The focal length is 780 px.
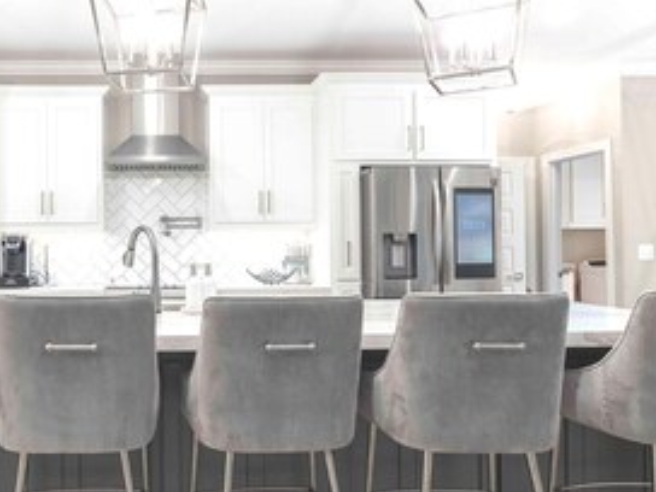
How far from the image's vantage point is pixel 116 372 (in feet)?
6.22

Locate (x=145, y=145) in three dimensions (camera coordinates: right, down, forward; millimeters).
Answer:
(-1171, -641, 4844)

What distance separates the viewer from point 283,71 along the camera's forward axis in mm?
5355

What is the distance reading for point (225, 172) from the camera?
502 centimetres

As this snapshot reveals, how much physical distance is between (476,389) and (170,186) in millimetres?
3536

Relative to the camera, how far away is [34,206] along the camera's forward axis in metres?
4.74

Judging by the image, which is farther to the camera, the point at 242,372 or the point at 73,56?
the point at 73,56

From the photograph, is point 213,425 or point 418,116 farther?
point 418,116

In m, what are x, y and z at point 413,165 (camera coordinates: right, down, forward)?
(0.51, -0.51, 5.12)

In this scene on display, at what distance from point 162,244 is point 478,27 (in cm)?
308

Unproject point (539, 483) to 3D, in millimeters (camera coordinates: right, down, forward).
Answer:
(508, 596, 2103)

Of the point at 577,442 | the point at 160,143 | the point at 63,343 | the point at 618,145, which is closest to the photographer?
the point at 63,343

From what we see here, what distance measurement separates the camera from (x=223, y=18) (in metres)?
4.33

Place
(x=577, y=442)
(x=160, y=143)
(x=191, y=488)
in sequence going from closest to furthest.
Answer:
(x=191, y=488)
(x=577, y=442)
(x=160, y=143)

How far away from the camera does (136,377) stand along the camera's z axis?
6.30 ft

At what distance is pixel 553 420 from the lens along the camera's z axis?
7.05ft

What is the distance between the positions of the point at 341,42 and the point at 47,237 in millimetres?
2304

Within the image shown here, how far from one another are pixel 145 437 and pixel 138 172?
3425mm

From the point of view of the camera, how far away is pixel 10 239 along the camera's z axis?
4741 millimetres

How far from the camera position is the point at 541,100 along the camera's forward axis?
696 cm

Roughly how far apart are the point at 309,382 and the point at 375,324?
1.63 ft

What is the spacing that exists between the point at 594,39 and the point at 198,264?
9.40 ft
